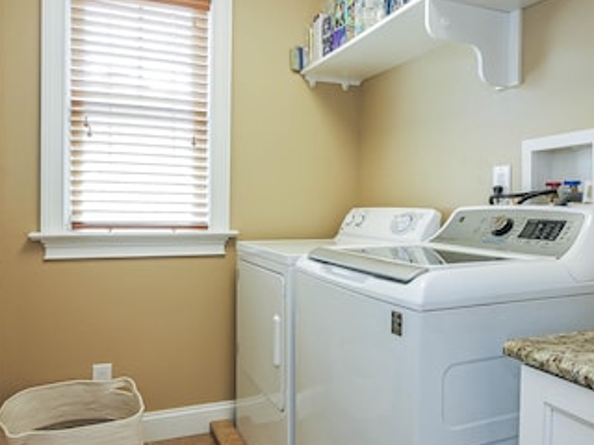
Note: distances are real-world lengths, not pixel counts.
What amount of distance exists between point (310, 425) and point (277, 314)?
425 mm

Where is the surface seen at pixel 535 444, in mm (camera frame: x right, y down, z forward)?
(467, 434, 956)

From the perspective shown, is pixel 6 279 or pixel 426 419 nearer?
pixel 426 419

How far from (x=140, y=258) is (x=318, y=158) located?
1.06 meters

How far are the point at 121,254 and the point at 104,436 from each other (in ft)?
2.70

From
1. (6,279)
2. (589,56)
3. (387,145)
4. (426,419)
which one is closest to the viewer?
(426,419)

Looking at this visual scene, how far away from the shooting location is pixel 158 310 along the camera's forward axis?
2.40m

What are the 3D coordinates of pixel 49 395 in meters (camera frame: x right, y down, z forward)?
(-1.06, 0.75, 2.12)

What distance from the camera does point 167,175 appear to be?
2398 millimetres

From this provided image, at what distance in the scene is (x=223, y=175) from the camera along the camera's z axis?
2465 mm

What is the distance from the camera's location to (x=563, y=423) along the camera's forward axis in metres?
0.91

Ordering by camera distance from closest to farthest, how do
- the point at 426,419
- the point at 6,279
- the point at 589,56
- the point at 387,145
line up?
the point at 426,419, the point at 589,56, the point at 6,279, the point at 387,145

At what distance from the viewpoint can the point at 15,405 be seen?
2.02m

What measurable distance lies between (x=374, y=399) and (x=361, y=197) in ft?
5.44

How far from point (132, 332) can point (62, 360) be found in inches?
12.6

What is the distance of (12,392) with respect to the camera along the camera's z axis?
2163mm

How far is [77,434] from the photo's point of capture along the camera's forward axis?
5.79ft

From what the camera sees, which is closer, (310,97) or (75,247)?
(75,247)

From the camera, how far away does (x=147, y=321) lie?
94.0 inches

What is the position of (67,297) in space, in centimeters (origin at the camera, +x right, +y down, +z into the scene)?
(-104, 34, 224)

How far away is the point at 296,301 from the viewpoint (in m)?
1.73

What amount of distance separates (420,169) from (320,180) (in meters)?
0.62

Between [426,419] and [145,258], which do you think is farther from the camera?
[145,258]
